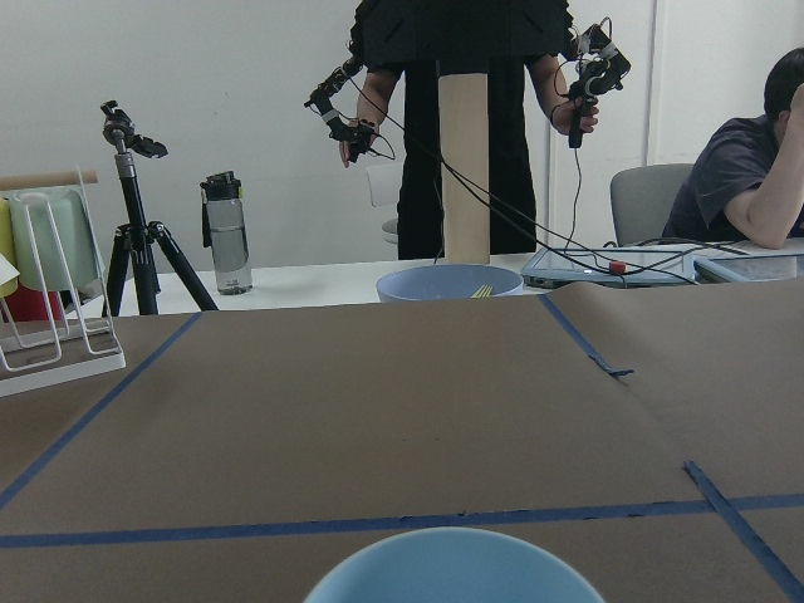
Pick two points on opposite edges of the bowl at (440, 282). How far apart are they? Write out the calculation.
Real size ≈ 19.7 cm
Edges: (377, 285), (521, 277)
Size in the image = √((521 − 377)² + (285 − 277)²) = 144 px
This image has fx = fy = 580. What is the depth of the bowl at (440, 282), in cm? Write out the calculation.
Depth = focal length × real size ÷ size in the image = 580 × 19.7 ÷ 144 = 79.3 cm
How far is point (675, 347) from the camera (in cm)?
51.0
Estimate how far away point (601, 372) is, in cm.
47.1
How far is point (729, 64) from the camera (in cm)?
242.7
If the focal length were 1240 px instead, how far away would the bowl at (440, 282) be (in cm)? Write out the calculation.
Depth = focal length × real size ÷ size in the image = 1240 × 19.7 ÷ 144 = 169.6 cm
